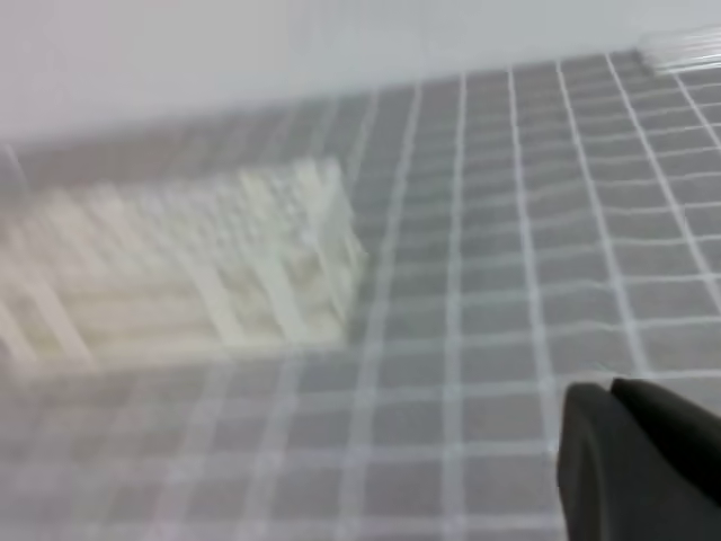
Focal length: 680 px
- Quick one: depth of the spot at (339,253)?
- Roughly 42.8 cm
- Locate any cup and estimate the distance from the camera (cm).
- I can't find the cup in this picture.
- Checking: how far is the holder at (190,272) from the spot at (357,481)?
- Roughly 15.6 cm
